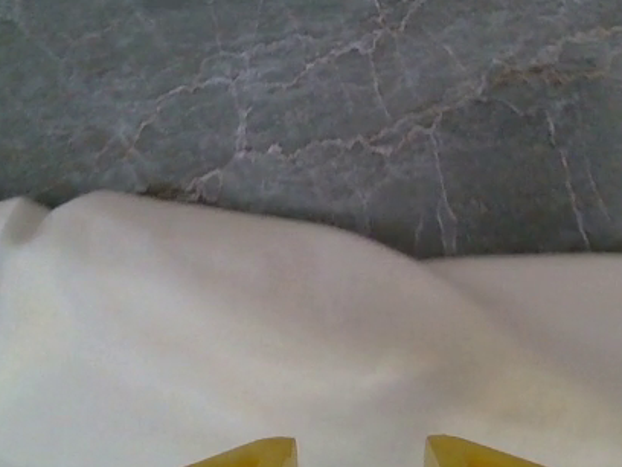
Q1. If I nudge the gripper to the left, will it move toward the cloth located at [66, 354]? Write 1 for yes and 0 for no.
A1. 1

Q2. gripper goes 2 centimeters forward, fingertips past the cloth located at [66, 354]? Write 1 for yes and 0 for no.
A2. 0

